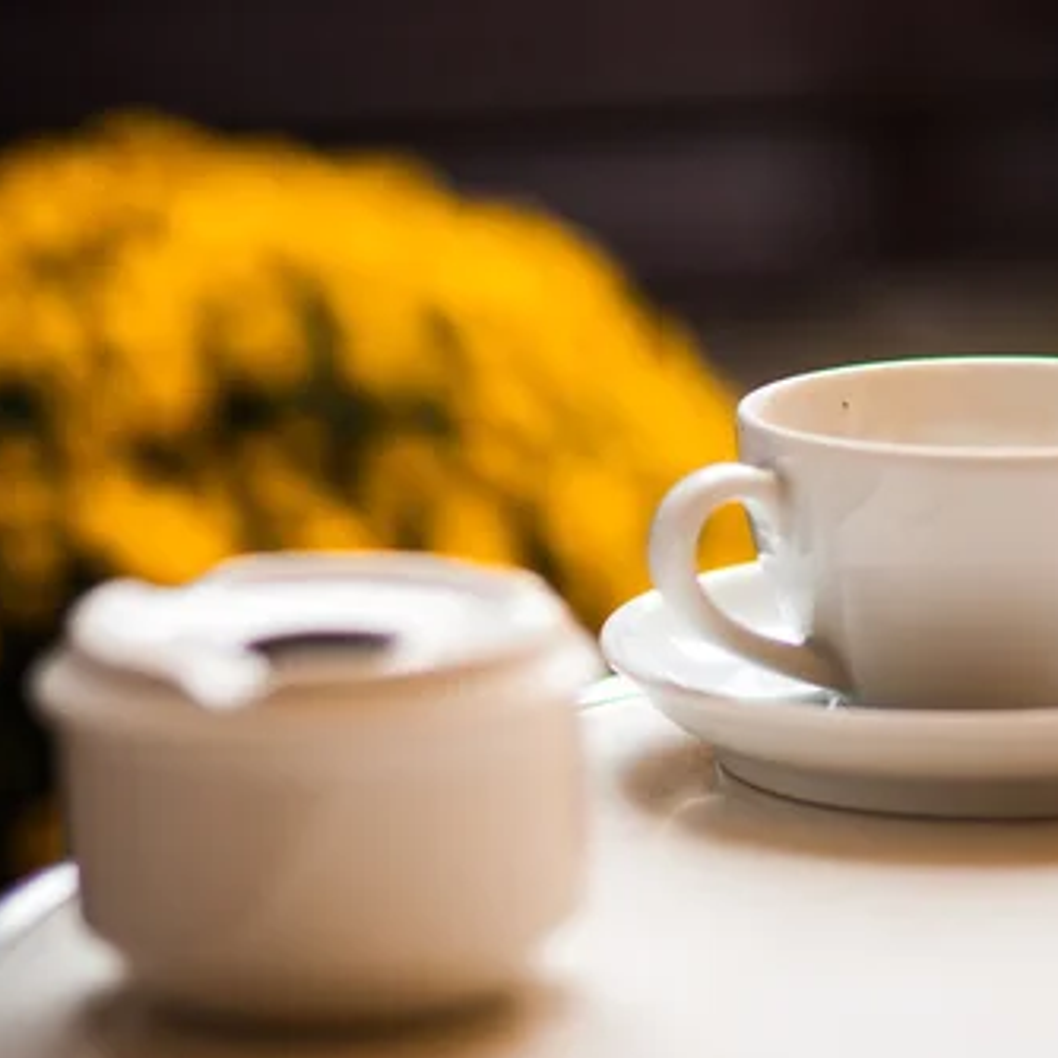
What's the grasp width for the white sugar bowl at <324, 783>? roughly 79 mm
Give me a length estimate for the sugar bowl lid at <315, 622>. Roughly 78 mm.
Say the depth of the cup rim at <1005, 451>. Its depth is about 693 mm.
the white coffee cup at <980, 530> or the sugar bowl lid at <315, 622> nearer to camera The sugar bowl lid.
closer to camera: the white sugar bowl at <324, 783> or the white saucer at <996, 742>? The white sugar bowl is the nearer one.
